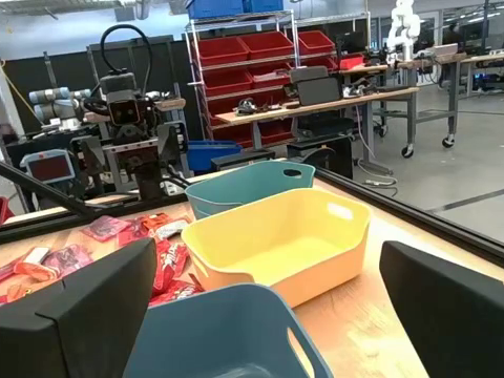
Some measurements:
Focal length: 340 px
The distance from the camera to the small teal plastic bin at (213, 334) is 22 cm.
The lateral offset of the small teal plastic bin at (213, 334) from the gripper fingertips is 3 cm to the left.
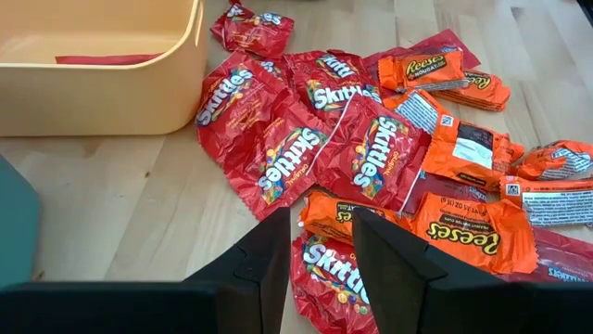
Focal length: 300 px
The distance from the camera to the yellow bin at (62, 100) is 18 cm.
The lateral offset of the yellow bin at (62, 100) from the gripper fingertips is 16 cm to the left.
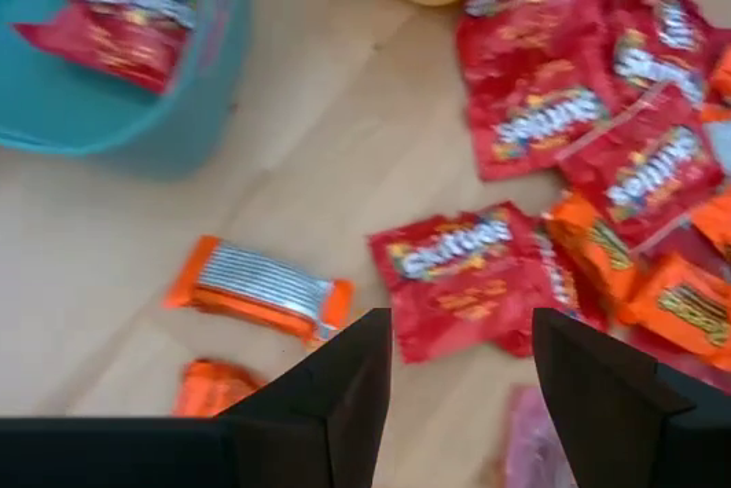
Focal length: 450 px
The distance from the camera to the teal bin at (57, 109) is 21 cm.
The lateral offset of the teal bin at (57, 109) from the gripper fingertips is 19 cm to the left.
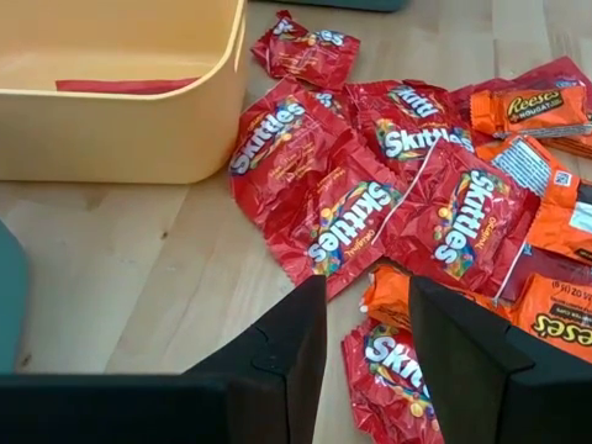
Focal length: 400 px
The distance from the camera to the yellow bin at (22, 131) is 18 cm.
The lateral offset of the yellow bin at (22, 131) from the gripper fingertips is 16 cm to the left.
